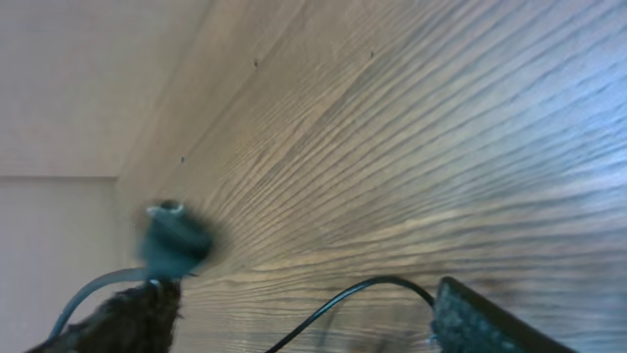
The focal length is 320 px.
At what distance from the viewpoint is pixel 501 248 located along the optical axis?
0.178 meters

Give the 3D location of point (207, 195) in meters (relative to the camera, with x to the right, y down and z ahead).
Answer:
(-0.155, 0.031, 0.475)

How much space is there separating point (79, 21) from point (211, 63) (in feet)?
0.616

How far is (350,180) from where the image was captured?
0.261 meters

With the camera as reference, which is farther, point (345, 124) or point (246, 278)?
point (246, 278)

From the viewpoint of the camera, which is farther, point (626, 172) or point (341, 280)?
point (341, 280)

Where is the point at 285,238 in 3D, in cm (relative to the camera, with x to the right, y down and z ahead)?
(-2.6, 6.6, 33.0)

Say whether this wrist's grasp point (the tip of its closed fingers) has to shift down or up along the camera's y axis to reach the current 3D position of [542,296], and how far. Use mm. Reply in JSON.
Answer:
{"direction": "down", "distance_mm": 29}

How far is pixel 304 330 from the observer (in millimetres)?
310

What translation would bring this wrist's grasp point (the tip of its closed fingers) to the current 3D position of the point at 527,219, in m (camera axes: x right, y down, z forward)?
(0.116, -0.011, 0.073)

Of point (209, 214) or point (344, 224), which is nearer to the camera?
point (344, 224)

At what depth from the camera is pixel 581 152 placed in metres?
0.151

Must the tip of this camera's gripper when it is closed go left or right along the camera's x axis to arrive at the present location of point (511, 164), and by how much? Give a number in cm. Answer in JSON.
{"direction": "right", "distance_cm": 11.0}

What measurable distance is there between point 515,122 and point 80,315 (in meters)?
1.081

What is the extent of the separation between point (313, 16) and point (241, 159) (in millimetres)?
186

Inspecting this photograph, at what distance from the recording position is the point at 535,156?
165 millimetres

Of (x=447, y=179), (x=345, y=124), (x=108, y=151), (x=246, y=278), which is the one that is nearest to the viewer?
(x=447, y=179)

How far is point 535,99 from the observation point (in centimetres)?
16.4

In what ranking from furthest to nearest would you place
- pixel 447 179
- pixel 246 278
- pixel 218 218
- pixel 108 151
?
pixel 108 151, pixel 218 218, pixel 246 278, pixel 447 179

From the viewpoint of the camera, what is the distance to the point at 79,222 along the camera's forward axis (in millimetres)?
920

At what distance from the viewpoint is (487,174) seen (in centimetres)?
18.2

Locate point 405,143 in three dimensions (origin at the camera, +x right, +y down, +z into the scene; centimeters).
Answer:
(6.6, -2.2, 22.3)

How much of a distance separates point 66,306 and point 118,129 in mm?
512

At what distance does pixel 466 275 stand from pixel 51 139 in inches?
33.67

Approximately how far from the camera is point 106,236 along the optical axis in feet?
3.112

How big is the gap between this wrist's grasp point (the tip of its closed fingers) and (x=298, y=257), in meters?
0.224

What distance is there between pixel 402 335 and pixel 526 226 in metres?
0.117
